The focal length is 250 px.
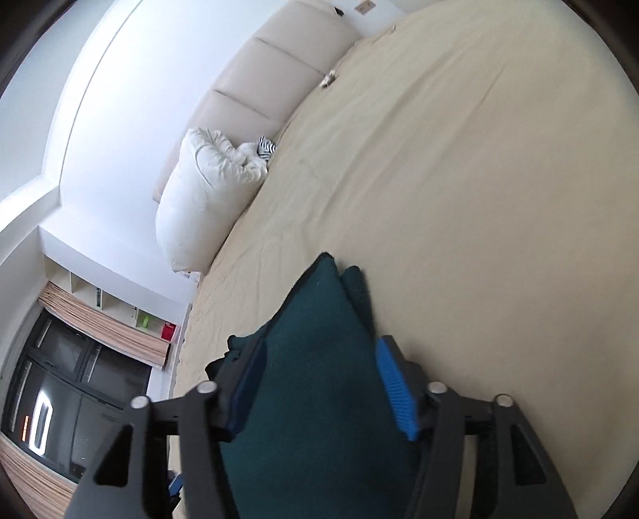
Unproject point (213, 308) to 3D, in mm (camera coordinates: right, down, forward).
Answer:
(-353, 107, 752)

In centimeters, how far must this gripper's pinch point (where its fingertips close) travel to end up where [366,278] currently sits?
9.9

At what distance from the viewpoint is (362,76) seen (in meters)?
0.550

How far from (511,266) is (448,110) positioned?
20.8cm

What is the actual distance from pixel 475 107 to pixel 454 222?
0.149 metres

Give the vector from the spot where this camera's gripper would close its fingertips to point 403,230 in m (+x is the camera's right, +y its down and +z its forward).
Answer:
(0.071, -0.076, 0.071)

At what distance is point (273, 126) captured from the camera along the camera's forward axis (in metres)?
1.486

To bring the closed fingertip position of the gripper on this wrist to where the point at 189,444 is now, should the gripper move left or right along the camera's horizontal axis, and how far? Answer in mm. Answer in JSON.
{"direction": "left", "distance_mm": 39}

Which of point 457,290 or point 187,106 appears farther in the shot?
point 187,106

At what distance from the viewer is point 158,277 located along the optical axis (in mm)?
1844

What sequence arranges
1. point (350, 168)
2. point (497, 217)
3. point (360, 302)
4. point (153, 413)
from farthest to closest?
point (350, 168) > point (360, 302) > point (497, 217) > point (153, 413)

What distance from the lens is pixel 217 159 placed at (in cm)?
101.7

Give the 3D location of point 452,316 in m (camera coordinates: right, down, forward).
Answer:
(0.081, 0.025, 0.132)

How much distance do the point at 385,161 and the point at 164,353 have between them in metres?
2.663

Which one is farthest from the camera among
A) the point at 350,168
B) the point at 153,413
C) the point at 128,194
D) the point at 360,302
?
the point at 128,194

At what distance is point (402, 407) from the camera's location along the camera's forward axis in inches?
3.09

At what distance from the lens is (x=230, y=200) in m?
1.090

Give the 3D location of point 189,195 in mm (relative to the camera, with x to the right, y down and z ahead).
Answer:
(-652, -403, 1047)

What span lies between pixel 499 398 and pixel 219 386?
0.106m

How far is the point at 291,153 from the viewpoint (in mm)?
821

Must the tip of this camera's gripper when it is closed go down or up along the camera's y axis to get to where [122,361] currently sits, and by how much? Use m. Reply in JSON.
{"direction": "down", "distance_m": 0.876}

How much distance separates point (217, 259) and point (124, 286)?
4.505 feet

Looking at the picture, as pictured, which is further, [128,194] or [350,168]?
[128,194]

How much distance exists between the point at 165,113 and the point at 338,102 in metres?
1.597

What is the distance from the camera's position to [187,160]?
1.034 m

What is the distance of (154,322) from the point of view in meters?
2.145
